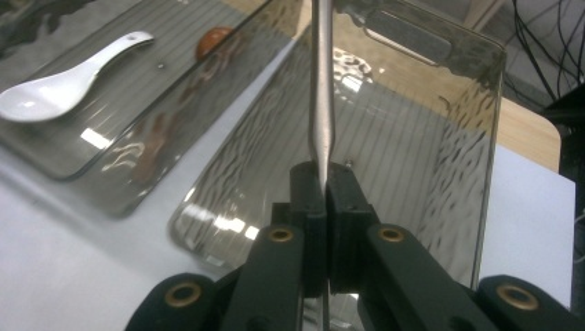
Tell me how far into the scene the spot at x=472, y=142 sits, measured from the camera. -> About 23.3 centimeters.
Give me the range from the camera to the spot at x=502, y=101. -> About 35.1 centimeters.
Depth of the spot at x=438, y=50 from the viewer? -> About 28.0 centimeters.
